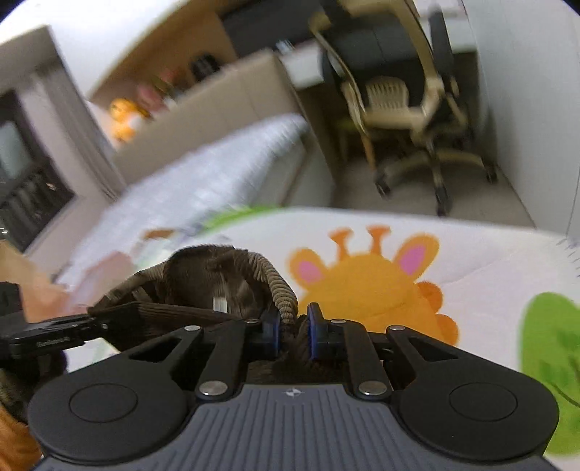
Query: For the mat at x=471, y=261 and the office chair at x=405, y=108, which is farther from the camera?
Result: the office chair
Query: Between the mat at x=471, y=261 and the office chair at x=405, y=108, what's the distance? A rough figure will do. Write numbers in words.
Result: eighty-three centimetres
Query: Let me know the depth of the spot at x=406, y=99. A rough figure will do. Write numbers in words.
Result: eighty-one centimetres
Query: Give me the range from the camera to the spot at x=393, y=451. A rough figure will do. Write numbers in words.
Result: four centimetres
